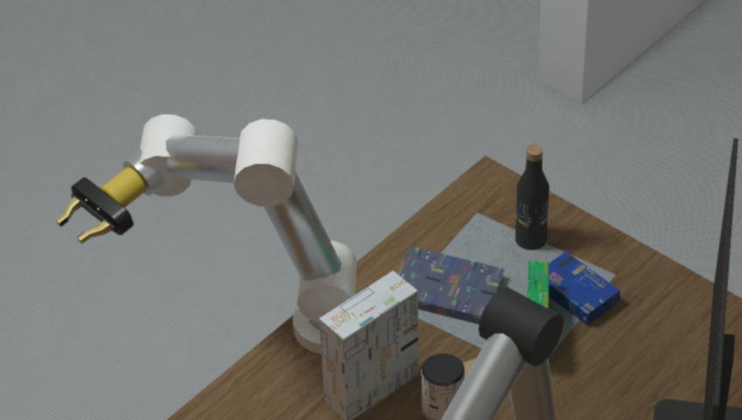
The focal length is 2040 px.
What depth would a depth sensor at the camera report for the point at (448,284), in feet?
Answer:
12.3 ft.
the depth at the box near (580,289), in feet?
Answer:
12.2 ft.
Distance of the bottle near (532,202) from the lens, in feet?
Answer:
12.3 ft.
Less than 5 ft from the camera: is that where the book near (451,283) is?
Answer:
No.
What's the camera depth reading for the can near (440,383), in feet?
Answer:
11.4 ft.
